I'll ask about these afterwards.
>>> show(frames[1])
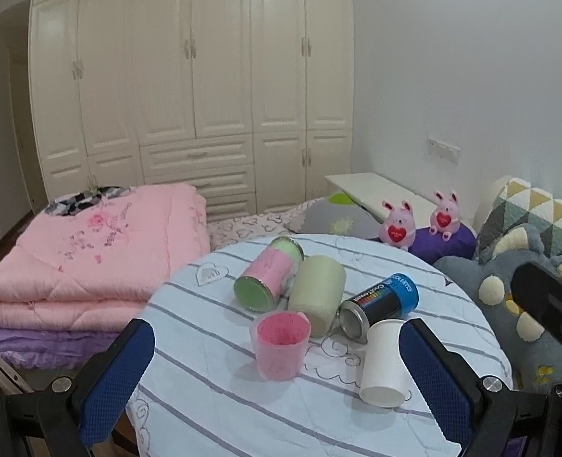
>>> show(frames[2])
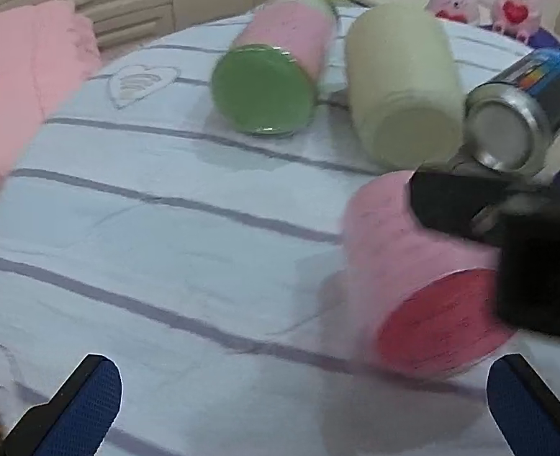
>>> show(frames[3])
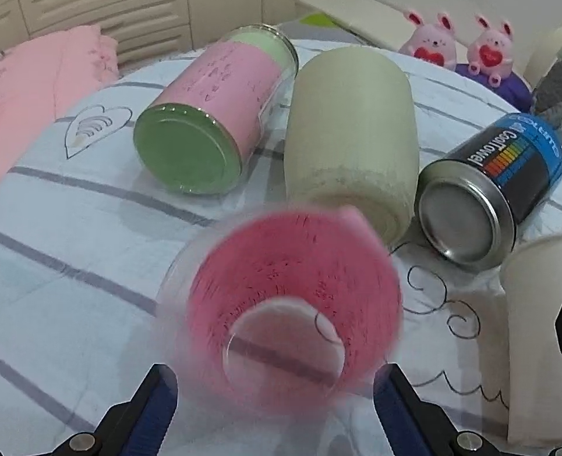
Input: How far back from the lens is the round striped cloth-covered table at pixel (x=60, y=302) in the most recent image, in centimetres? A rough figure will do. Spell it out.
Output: sixteen centimetres
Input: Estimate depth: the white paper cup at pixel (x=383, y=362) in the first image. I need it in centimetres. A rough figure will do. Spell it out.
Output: twenty-eight centimetres
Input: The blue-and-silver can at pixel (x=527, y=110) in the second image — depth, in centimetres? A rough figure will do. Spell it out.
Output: twenty-two centimetres
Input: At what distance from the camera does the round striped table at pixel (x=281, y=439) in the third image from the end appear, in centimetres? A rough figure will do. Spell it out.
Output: twenty-five centimetres
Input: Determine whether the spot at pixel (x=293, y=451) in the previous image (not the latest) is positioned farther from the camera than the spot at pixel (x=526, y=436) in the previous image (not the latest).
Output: yes
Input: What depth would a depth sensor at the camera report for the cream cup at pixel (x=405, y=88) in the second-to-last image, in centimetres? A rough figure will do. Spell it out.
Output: twenty-two centimetres
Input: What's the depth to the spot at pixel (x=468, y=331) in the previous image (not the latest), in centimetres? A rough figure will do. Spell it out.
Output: fourteen centimetres
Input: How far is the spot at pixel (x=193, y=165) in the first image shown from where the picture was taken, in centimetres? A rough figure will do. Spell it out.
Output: one hundred ninety-six centimetres
